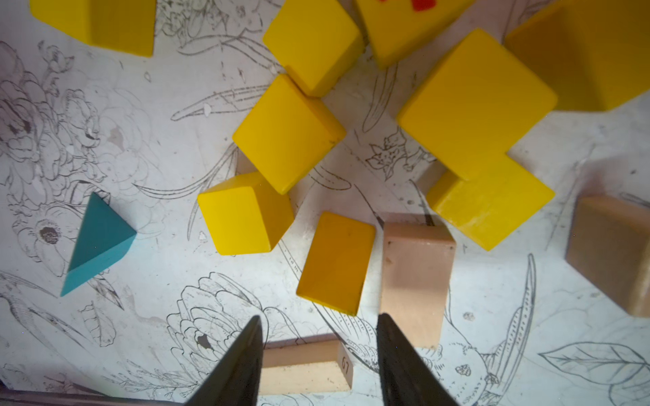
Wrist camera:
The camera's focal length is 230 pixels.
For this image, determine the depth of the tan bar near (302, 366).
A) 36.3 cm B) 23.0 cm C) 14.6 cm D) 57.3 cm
C
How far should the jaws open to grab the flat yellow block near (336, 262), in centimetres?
2.9 cm.
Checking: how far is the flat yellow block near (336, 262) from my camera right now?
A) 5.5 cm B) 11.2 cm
B
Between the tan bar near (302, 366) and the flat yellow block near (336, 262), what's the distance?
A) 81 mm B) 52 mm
A
